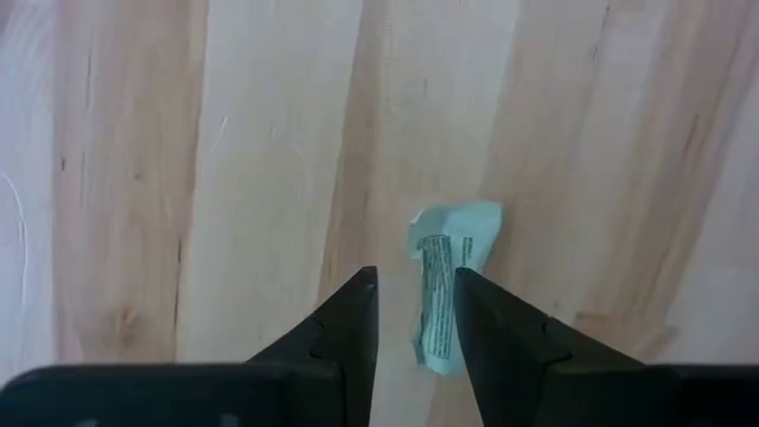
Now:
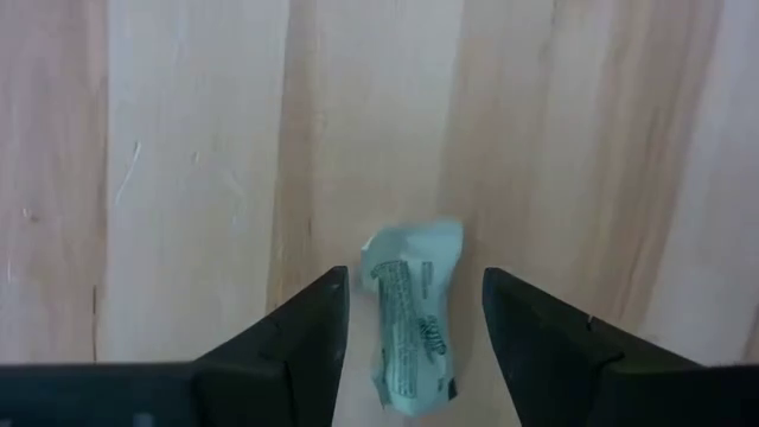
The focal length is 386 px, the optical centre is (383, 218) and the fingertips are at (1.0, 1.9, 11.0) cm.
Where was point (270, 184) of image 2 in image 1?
[334, 161]
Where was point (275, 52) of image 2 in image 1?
[348, 46]
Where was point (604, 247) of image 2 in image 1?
[634, 238]
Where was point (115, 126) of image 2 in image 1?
[207, 102]
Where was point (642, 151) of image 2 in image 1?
[679, 150]
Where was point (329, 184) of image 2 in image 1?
[386, 164]
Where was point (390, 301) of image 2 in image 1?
[432, 270]
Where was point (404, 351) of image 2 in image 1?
[442, 316]
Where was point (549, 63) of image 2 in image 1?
[597, 63]
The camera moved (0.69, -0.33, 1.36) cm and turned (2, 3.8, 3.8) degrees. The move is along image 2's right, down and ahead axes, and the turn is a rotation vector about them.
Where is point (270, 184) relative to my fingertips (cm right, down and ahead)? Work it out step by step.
Same point in image 1: (334, 161)
Lens distortion: small
With the camera's turn undone = (334, 161) rotated by (-2, -3.8, -3.8) degrees = (305, 178)
Disparity in x = 305 - 270 = 35 px
Pixels from centre = 305 - 383 = -78 px
Depth = (focal length · move right - pixels from centre · move ahead) / disparity = (386 · 0.69 - (-78) · 1.36) / 35 = (266.34 - (-106.08)) / 35 = 372.42 / 35 = 10.6 cm
Right of the camera = (x - centre x) · depth / focal length = (270 - 383) · 10.6 / 386 = -3.1 cm
Down from the camera = (y - centre y) · depth / focal length = (184 - 218) · 10.6 / 386 = -0.9 cm
Offset = (right, down, depth) - fingertips = (-3.1, -0.9, 10.6) - (1.0, 1.9, 11.0) = (-4.1, -2.8, -0.4) cm
Would the fingertips close on that exact spot? no
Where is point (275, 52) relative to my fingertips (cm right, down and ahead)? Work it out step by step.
Same point in image 1: (348, 46)
Lens distortion: small
With the camera's turn undone = (348, 46) rotated by (-2, -3.8, -3.8) degrees = (312, 64)
Disparity in x = 312 - 275 = 37 px
Pixels from centre = 312 - 383 = -71 px
Depth = (focal length · move right - pixels from centre · move ahead) / disparity = (386 · 0.69 - (-71) · 1.36) / 37 = (266.34 - (-96.56)) / 37 = 362.9 / 37 = 9.8 cm
Right of the camera = (x - centre x) · depth / focal length = (275 - 383) · 9.8 / 386 = -2.7 cm
Down from the camera = (y - centre y) · depth / focal length = (52 - 218) · 9.8 / 386 = -4.2 cm
Offset = (right, down, depth) - fingertips = (-2.7, -4.2, 9.8) - (1.0, 1.9, 11.0) = (-3.7, -6.1, -1.2) cm
Would the fingertips close on that exact spot? no
